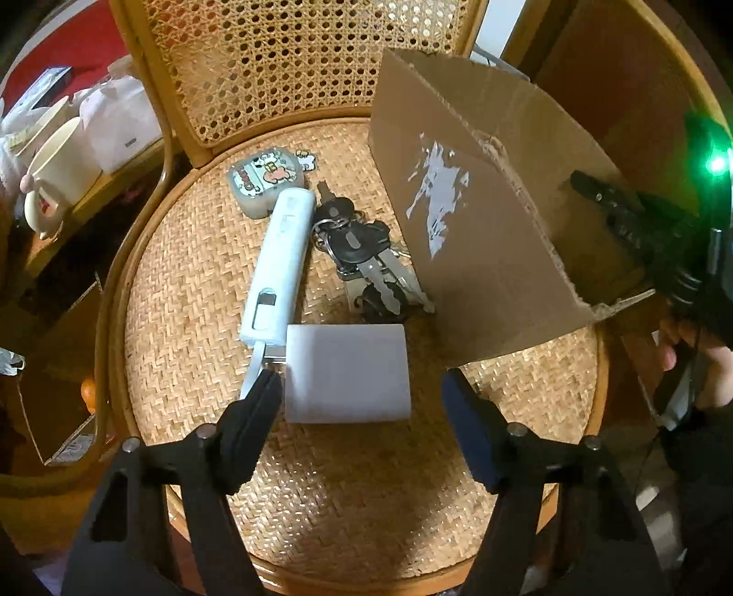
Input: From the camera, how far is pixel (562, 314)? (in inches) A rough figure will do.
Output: 3 inches
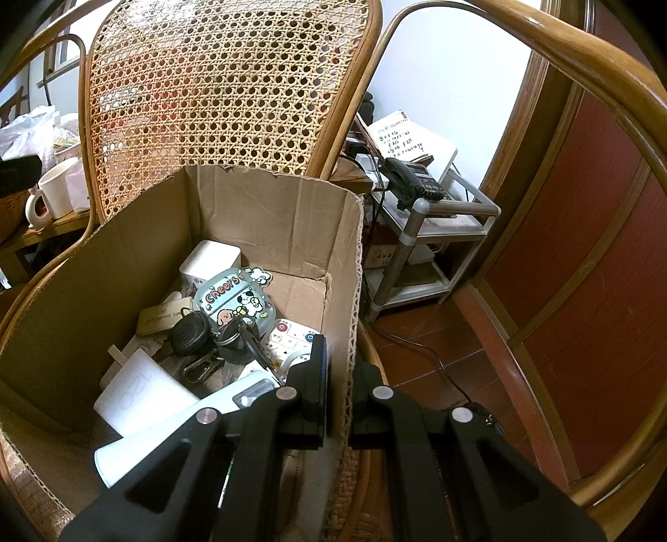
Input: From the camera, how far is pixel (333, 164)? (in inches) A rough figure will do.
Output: 10 inches
